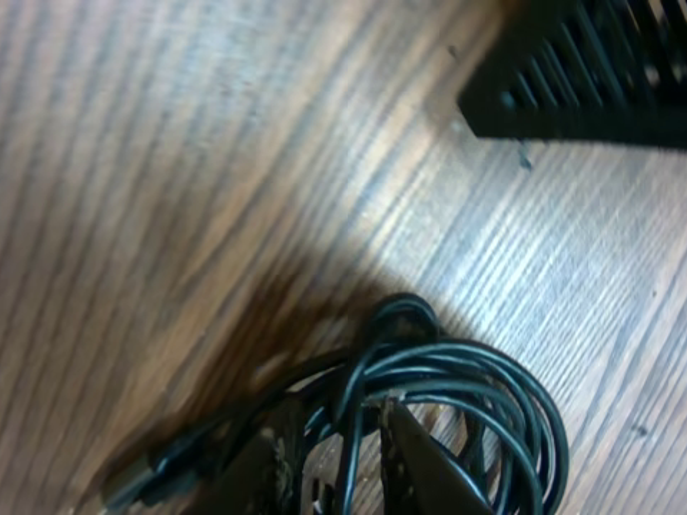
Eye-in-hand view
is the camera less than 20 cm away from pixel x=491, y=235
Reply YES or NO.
YES
